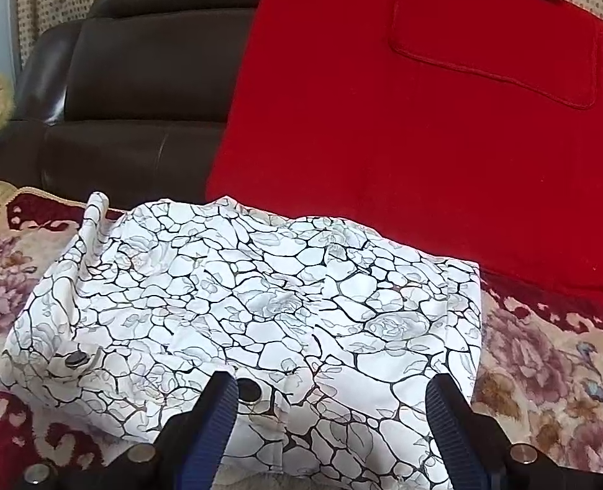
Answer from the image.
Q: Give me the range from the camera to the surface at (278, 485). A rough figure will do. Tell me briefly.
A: 10in.
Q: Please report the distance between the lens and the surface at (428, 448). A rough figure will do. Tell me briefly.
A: Looks like 9in.
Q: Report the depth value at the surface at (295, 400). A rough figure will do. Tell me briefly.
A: The camera is 11in from the surface at (295, 400).
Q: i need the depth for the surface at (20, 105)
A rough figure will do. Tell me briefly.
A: Close to 31in.
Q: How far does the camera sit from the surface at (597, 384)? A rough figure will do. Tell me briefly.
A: 13in or so.
